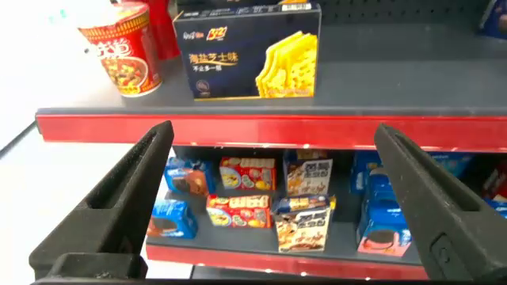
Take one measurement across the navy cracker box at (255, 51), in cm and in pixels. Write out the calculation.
Real span ~ 15.9 cm
Endpoints: (181, 55), (318, 49)
Span in the image = sqrt((318 - 181)**2 + (55 - 49)**2) = 137 px
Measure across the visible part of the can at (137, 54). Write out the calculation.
Real span ~ 10.3 cm
Endpoints: (115, 20), (158, 87)
Span in the image = sqrt((158 - 115)**2 + (87 - 20)**2) = 80 px
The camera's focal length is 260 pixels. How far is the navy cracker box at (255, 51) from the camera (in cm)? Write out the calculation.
Depth = focal length * real span / span in the image = 260 * 15.9 / 137 = 30.2 cm
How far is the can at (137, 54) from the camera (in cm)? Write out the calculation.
Depth = focal length * real span / span in the image = 260 * 10.3 / 80 = 33.5 cm
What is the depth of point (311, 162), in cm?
58.3
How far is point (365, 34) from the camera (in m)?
0.459
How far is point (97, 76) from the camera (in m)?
0.443
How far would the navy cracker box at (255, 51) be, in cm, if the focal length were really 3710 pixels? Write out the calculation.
Depth = focal length * real span / span in the image = 3710 * 15.9 / 137 = 430.6 cm
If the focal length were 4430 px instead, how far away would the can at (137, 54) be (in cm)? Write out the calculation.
Depth = focal length * real span / span in the image = 4430 * 10.3 / 80 = 570.4 cm
